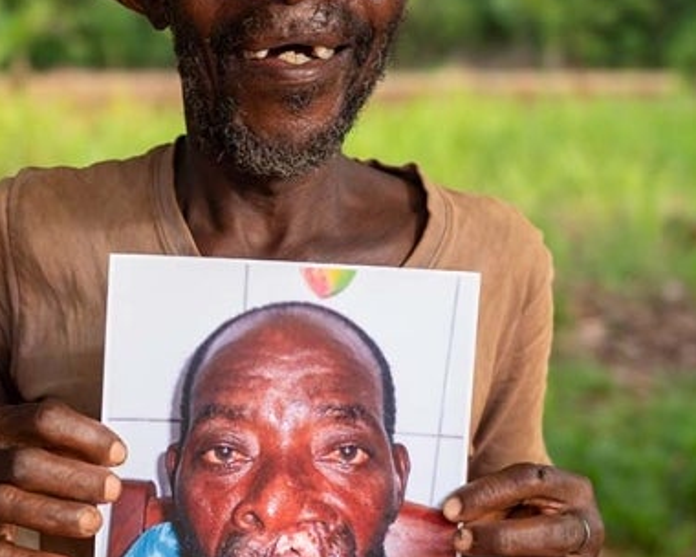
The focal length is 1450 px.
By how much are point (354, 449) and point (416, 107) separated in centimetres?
1018

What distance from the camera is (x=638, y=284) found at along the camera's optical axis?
7337mm

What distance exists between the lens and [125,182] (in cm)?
145

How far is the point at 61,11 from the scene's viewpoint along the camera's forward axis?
25.4 metres

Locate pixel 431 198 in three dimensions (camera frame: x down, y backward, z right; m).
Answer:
(-0.08, -1.45, 0.08)

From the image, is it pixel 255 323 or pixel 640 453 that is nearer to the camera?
pixel 255 323

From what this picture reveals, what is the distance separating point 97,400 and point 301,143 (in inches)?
12.4

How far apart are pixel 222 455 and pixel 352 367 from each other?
0.45ft

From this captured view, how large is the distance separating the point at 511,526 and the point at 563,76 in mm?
12886

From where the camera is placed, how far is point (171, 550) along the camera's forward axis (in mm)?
1266

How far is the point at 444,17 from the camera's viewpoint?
2715cm

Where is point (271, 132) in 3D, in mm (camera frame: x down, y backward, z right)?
(-134, -1329, -70)

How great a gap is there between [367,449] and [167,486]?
0.18 meters

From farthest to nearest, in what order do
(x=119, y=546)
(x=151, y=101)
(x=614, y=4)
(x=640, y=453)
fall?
(x=614, y=4), (x=151, y=101), (x=640, y=453), (x=119, y=546)

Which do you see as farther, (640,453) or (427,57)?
(427,57)

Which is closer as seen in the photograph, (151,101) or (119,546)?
(119,546)

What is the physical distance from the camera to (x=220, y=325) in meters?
1.26

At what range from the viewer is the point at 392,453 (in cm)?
127

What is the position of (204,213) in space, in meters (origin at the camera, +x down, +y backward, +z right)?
(-0.07, -1.47, -0.15)

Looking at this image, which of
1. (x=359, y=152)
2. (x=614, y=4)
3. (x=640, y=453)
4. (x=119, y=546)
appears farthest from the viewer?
(x=614, y=4)

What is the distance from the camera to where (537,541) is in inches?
48.7

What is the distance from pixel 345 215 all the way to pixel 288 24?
261 millimetres

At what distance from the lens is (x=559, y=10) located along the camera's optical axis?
25.2 m
